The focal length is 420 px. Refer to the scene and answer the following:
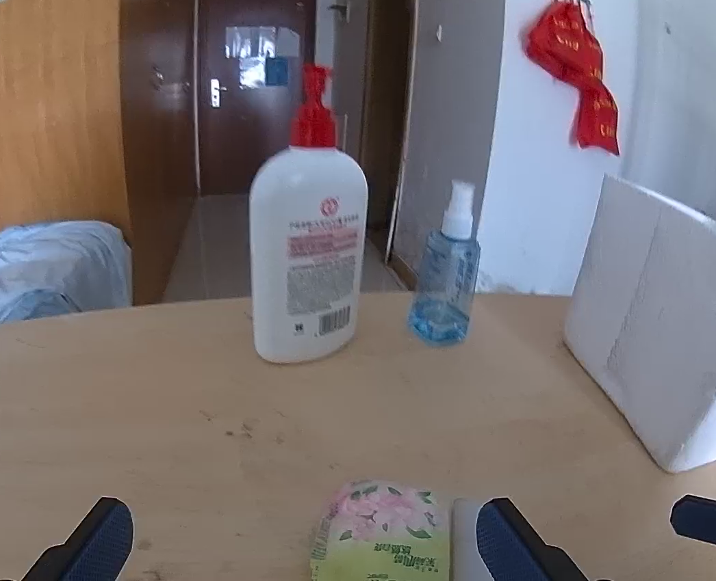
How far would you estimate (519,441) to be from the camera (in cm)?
24.4

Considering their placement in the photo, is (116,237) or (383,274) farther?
(383,274)

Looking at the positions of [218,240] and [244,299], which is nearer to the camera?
[244,299]

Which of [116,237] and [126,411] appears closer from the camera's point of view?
[126,411]

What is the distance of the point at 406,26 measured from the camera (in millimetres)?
2165

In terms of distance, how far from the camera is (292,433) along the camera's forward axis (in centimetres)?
23.0

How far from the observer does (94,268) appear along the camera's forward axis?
108.4cm

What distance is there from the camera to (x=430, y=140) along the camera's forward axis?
190.7cm

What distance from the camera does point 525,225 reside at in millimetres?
1615

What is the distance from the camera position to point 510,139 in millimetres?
1435

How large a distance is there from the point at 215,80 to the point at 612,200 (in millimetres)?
3779

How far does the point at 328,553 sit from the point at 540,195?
1.683m

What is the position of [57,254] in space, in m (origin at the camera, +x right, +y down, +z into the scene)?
(-0.879, -0.154, 1.026)

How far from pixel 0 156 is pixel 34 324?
131.5 cm

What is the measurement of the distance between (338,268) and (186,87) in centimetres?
321.6

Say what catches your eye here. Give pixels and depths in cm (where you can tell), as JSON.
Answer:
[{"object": "small blue spray bottle", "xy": [445, 286], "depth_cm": 31.9}, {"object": "soft tissue pack", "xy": [383, 560], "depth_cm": 14.7}, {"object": "wooden table", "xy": [198, 451], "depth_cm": 20.8}, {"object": "white foam box", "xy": [684, 329]}]

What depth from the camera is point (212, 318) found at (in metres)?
0.335

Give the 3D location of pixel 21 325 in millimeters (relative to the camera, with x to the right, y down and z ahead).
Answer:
(-314, 15, 305)
